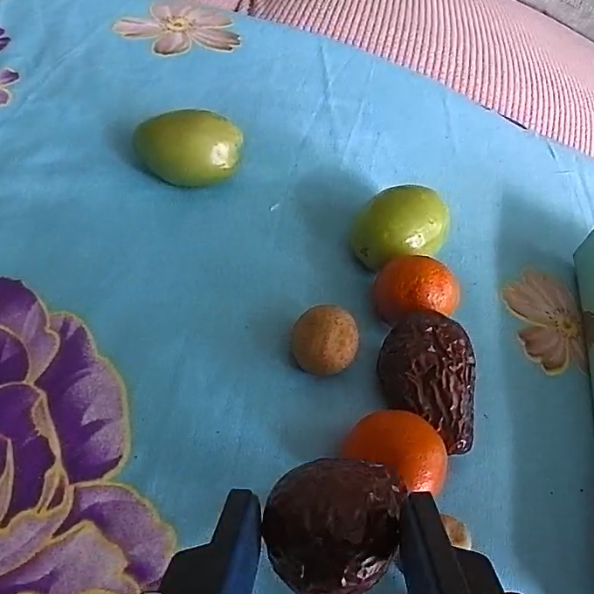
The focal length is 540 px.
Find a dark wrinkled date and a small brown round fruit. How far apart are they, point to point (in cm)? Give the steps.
Dark wrinkled date: pixel (328, 527), depth ≈ 11.4 cm
Small brown round fruit: pixel (324, 339), depth ≈ 19.1 cm
Difference in the image plane ≈ 4.5 cm
Depth difference = 19.1 - 11.4 = 7.7 cm
Distance = sqrt(difference in the image plane^2 + depth difference^2) = sqrt(4.5^2 + 7.7^2) = 8.9 cm
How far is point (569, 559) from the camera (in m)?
0.193
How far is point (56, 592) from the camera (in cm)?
13.4
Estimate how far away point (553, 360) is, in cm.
25.1
